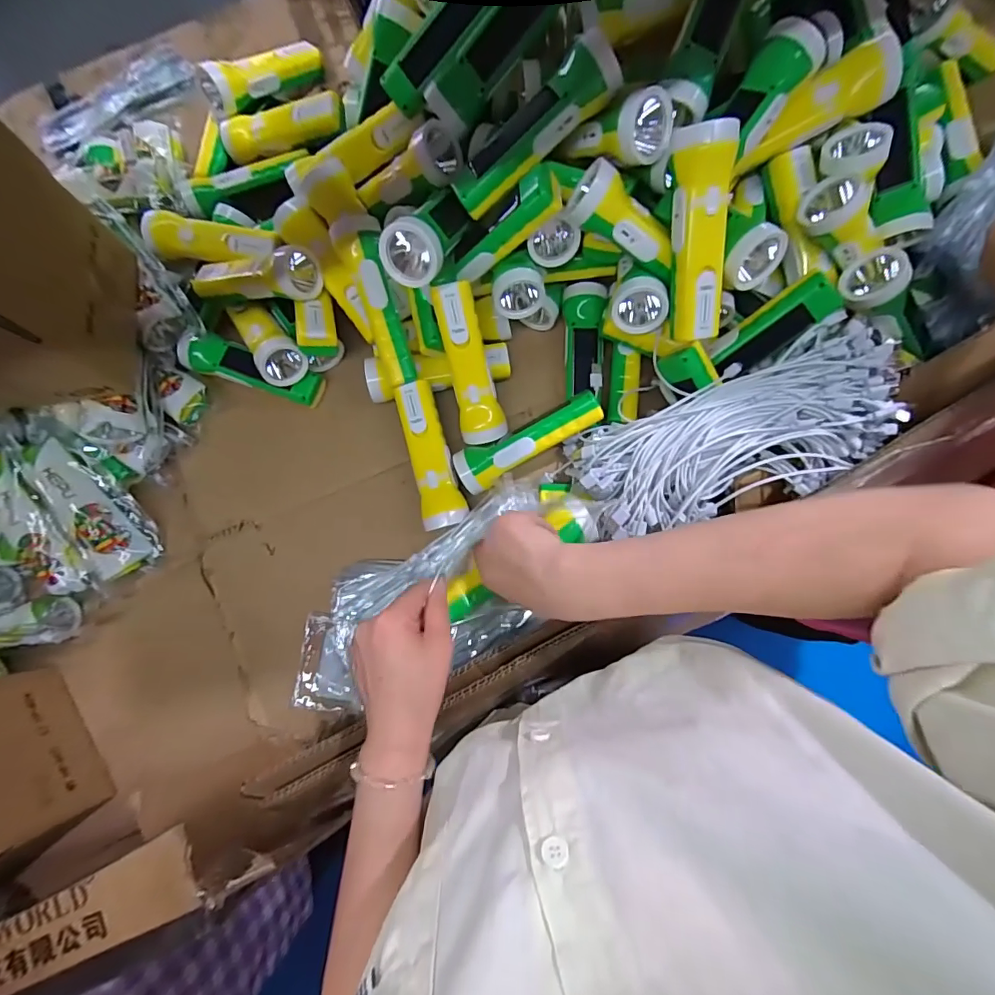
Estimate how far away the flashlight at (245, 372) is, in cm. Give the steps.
Endpoints: (177, 345), (323, 389)
Real size ≈ 18.2 cm
Size in pixels = √((323 − 177)² + (389 − 345)²) = 152 px
Focal length ≈ 470 px
Depth = focal length × real size ÷ size in pixels = 470 × 18.2 ÷ 152 = 56.3 cm
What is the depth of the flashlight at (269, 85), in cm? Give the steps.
Endpoints: (204, 93), (323, 62)
Real size ≈ 15.5 cm
Size in pixels = √((323 − 204)² + (93 − 62)²) = 123 px
Depth = focal length × real size ÷ size in pixels = 470 × 15.5 ÷ 123 = 59.2 cm
